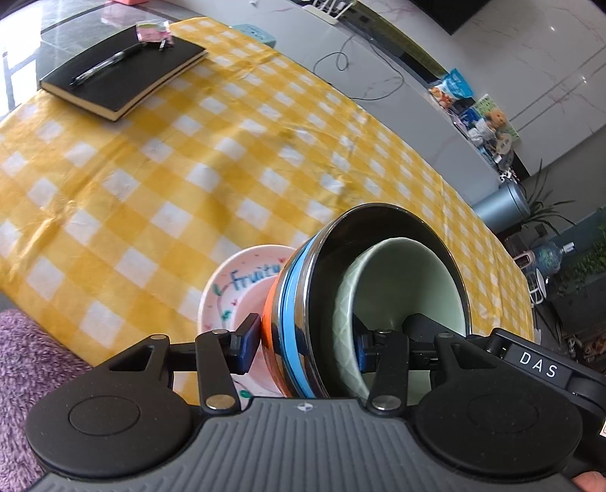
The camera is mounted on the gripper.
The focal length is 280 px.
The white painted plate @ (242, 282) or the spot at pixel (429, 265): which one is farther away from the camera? white painted plate @ (242, 282)
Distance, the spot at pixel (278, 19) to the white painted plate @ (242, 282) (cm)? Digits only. 148.5
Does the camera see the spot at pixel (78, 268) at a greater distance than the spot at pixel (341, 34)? no
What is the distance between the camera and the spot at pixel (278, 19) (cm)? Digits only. 107.2
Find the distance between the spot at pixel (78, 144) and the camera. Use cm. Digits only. 19.2
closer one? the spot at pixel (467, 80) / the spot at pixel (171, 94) spot at pixel (171, 94)
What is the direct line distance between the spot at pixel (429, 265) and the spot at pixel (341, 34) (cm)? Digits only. 142.6
